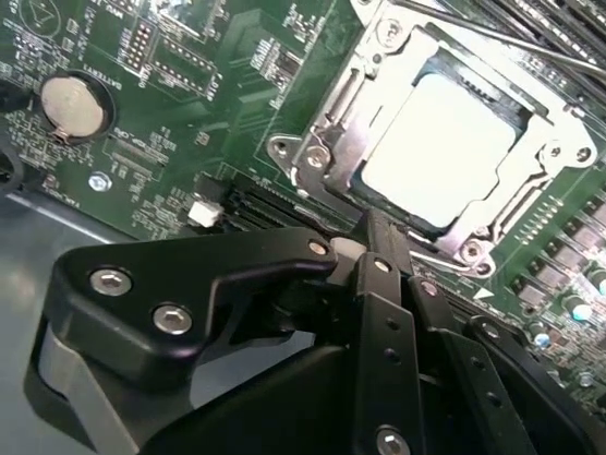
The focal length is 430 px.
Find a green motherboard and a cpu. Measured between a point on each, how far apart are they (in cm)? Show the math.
Green motherboard: pixel (195, 109), depth ≈ 15.1 cm
Cpu: pixel (436, 148), depth ≈ 14.9 cm
Offset across the image ≈ 8.6 cm
Depth offset = 15.1 - 14.9 = 0.2 cm
Total distance = sqrt(offset across the image^2 + depth offset^2) = sqrt(8.6^2 + 0.2^2) = 8.6 cm
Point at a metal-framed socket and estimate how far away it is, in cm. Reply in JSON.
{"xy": [315, 153], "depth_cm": 15.2}
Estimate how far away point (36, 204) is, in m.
0.16
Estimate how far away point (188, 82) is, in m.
0.15
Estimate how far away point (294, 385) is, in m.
0.07
